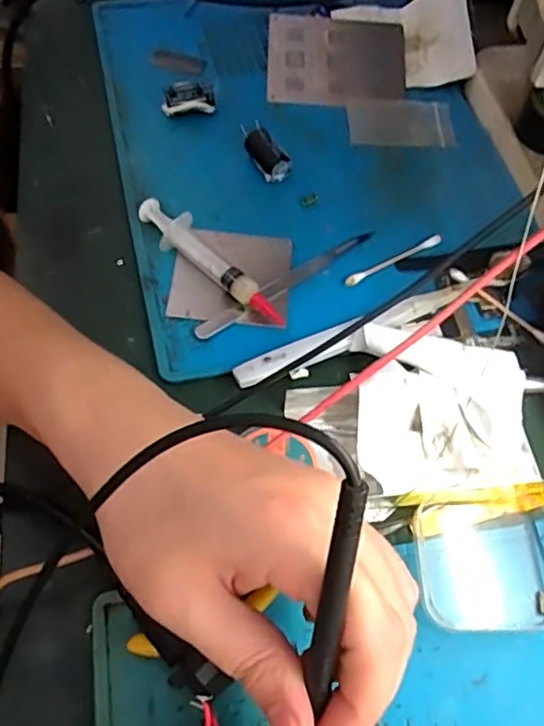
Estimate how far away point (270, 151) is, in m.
0.394
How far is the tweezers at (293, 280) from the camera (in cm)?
35.9
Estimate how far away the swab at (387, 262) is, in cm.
37.2
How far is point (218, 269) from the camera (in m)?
0.343
